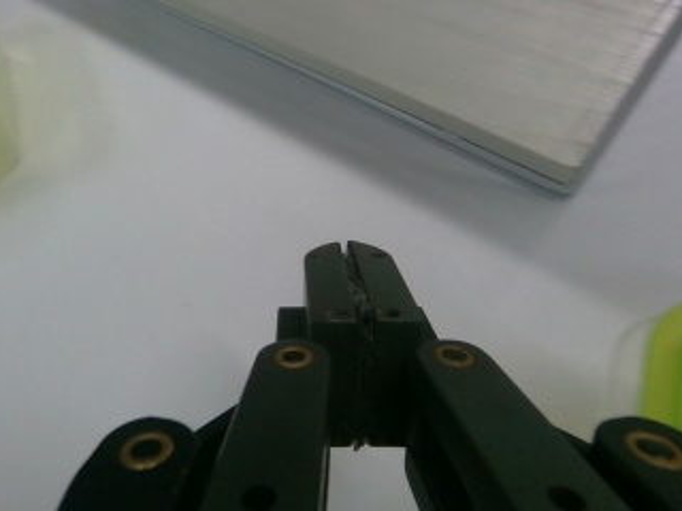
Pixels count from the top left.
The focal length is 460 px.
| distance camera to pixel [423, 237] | 196 mm |
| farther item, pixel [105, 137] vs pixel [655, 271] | Pixel [105, 137] |
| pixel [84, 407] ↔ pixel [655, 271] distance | 219 mm |
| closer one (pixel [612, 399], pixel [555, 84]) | Pixel [612, 399] |
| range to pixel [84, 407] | 154 mm |
